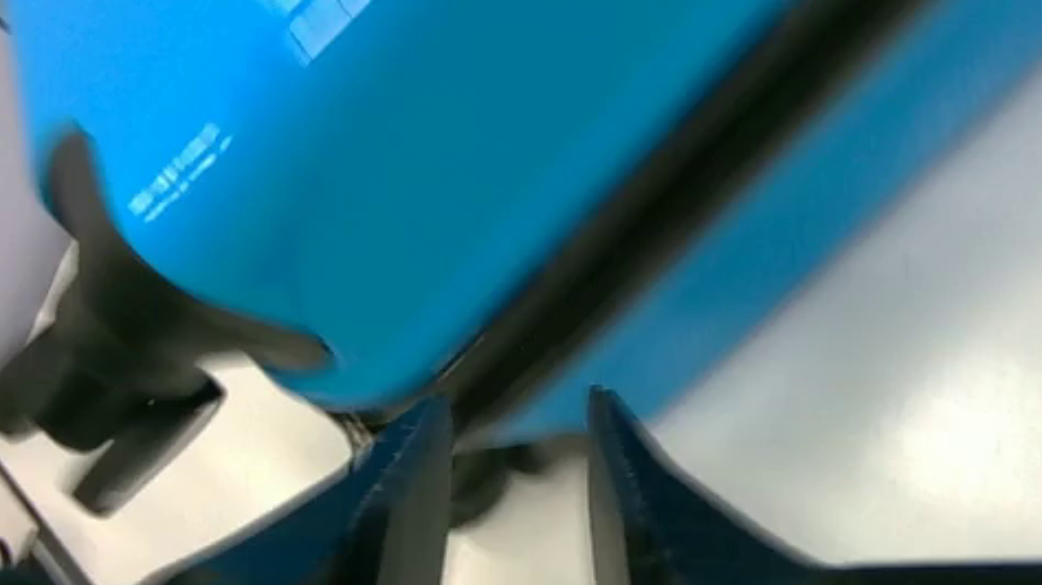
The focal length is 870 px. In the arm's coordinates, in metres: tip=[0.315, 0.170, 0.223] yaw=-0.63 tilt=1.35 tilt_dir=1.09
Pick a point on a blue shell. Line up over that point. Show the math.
Blue shell: pixel (504, 51)
Where the gripper would land: (871, 545)
Error right in the image ≈ -0.008 m
Error up in the image ≈ 0.084 m
Image right, in the arm's axes = (cos(yaw), sin(yaw)) = (cos(-0.63), sin(-0.63)) = (0.808, -0.589)
Image up, in the arm's axes = (-sin(yaw), cos(yaw)) = (0.589, 0.808)
Move = error right * image right + error up * image up = -0.008 * (0.808, -0.589) + 0.084 * (0.589, 0.808) = (0.043, 0.073) m
Goal = tip + move = (0.315, 0.170) + (0.043, 0.073) = (0.358, 0.243) m
Length of the move = sqrt(0.043^2 + 0.073^2) = 0.085 m
Lined up to begin with (within 0.02 m)? 0.085 >= 0.02, so no
